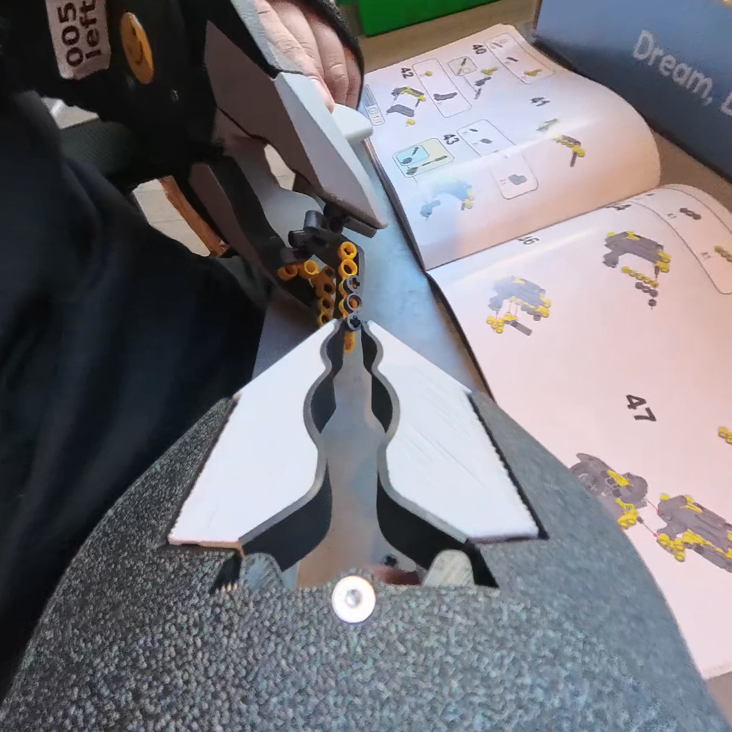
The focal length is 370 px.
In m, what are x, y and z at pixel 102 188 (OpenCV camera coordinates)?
(-0.150, -0.101, 0.205)

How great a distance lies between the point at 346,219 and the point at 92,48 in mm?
147

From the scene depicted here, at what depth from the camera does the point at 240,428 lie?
0.085 meters

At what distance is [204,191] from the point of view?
0.620 feet

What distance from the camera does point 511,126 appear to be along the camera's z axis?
0.696ft

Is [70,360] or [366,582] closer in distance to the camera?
[366,582]

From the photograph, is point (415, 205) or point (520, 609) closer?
point (520, 609)

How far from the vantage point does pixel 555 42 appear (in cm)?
24.1

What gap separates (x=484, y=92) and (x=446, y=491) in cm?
26.9

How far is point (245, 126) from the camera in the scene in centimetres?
14.9

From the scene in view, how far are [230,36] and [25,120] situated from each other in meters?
0.108

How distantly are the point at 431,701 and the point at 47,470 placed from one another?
0.167 meters

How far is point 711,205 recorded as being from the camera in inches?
6.68

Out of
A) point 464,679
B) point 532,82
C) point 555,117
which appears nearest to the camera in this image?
point 464,679

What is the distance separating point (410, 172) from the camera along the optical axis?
0.694 feet

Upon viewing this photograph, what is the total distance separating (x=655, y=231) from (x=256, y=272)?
0.259m

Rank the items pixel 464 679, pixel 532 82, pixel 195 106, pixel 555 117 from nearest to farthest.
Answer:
1. pixel 464 679
2. pixel 195 106
3. pixel 555 117
4. pixel 532 82

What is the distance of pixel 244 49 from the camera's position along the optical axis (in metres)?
0.132

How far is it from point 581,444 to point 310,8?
0.776ft

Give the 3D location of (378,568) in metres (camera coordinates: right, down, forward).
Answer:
(0.004, 0.080, 0.146)

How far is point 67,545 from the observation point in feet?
0.483

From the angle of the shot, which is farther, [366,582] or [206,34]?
[206,34]

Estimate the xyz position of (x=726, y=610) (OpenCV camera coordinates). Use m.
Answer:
(0.118, 0.080, 0.125)
